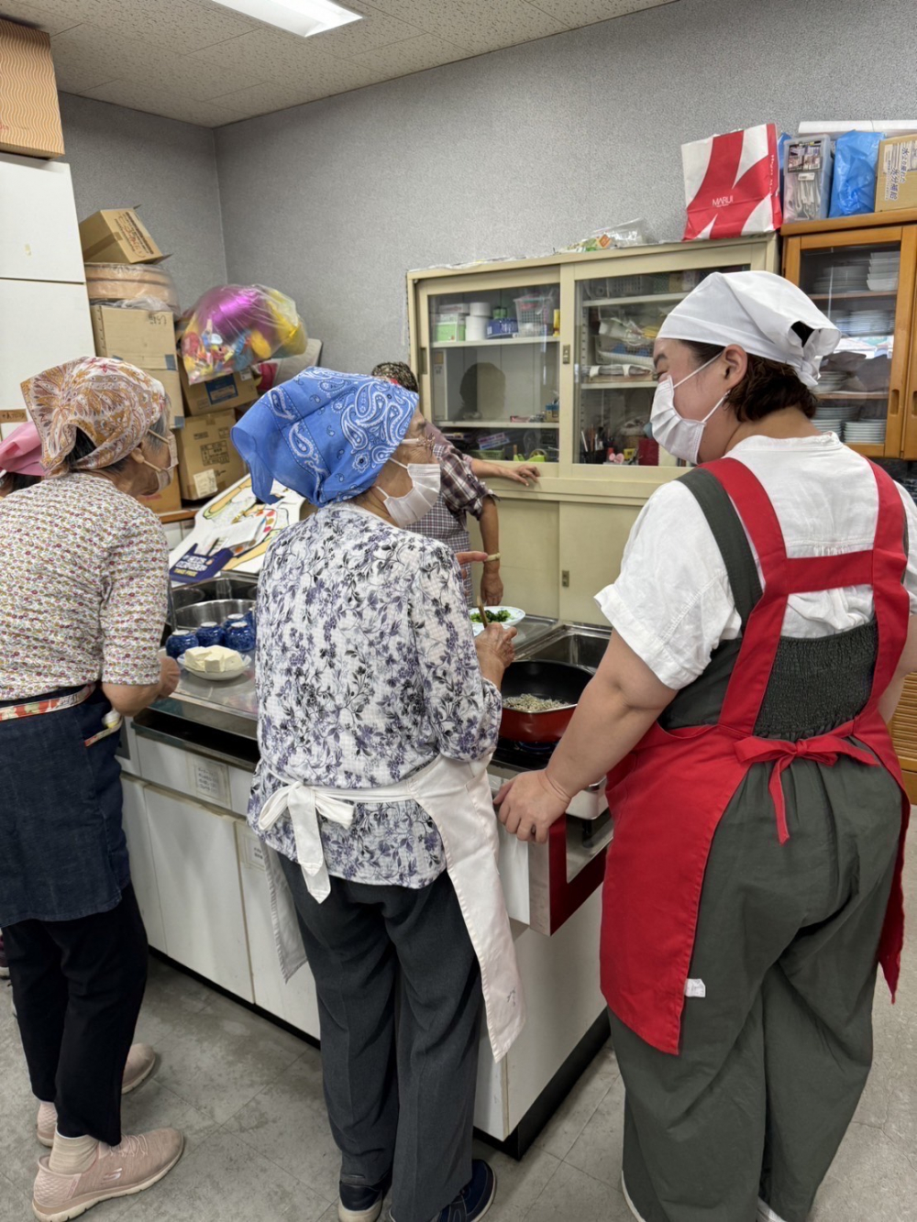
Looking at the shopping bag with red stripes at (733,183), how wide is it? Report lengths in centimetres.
28.2 centimetres
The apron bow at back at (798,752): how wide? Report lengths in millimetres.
172 millimetres
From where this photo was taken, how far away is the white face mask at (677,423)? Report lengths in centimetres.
180.4 centimetres
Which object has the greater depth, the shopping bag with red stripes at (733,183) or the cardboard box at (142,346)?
the cardboard box
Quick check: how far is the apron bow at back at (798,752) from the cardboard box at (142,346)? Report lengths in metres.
2.806 metres
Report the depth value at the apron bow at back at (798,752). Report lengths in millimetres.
1719 millimetres
